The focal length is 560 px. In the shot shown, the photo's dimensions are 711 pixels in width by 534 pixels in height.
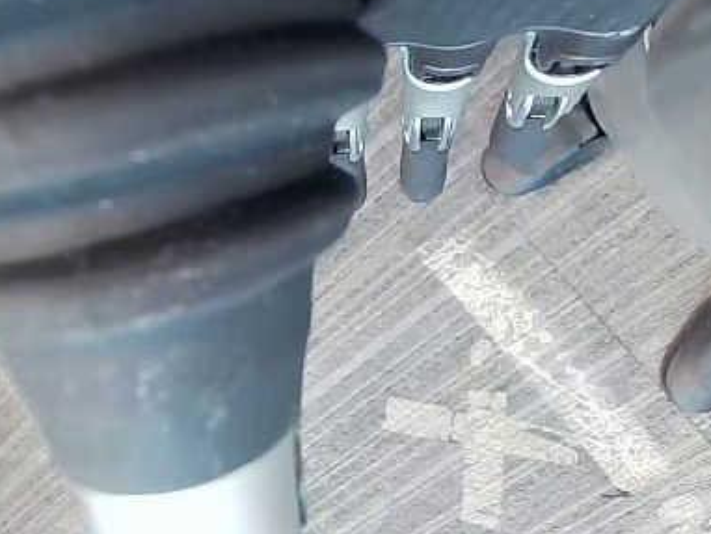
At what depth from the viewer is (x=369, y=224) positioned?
0.669 metres

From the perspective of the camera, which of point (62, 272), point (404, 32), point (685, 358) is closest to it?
point (62, 272)

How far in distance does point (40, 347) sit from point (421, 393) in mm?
683

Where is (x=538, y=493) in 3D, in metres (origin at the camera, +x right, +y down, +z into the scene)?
(0.212, 0.269, 0.719)

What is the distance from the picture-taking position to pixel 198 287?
0.166ft

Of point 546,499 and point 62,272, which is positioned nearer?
point 62,272

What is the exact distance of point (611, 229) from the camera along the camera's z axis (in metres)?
0.647

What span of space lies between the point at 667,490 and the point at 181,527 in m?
0.771

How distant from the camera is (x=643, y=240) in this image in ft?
2.121

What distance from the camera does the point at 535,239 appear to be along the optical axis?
2.155ft

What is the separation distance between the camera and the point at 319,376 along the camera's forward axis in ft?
2.352

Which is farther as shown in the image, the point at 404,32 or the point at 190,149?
the point at 404,32

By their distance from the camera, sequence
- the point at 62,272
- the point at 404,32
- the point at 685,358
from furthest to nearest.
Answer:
the point at 685,358 → the point at 404,32 → the point at 62,272

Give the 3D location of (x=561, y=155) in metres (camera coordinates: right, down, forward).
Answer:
(0.200, -0.111, 0.600)

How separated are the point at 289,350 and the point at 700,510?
791 mm

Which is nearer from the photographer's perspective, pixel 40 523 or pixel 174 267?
pixel 174 267

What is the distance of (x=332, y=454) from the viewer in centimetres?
73.8

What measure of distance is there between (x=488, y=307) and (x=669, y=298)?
176 millimetres

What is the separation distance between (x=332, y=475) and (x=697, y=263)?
1.562 ft

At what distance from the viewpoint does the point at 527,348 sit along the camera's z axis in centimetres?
68.4

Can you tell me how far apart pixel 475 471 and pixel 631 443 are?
171mm

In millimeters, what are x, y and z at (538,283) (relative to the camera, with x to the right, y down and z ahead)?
(199, 18, 667)

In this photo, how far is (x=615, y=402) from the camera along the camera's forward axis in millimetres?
685
